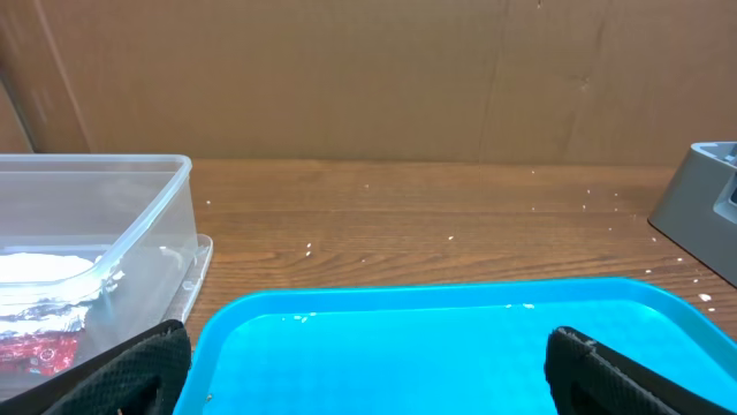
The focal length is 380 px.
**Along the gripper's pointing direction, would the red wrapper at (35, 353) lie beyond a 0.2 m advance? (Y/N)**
N.

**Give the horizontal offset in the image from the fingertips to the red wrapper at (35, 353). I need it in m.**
0.207 m to the left.

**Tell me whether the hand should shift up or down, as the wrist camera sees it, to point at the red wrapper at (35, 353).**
Down.

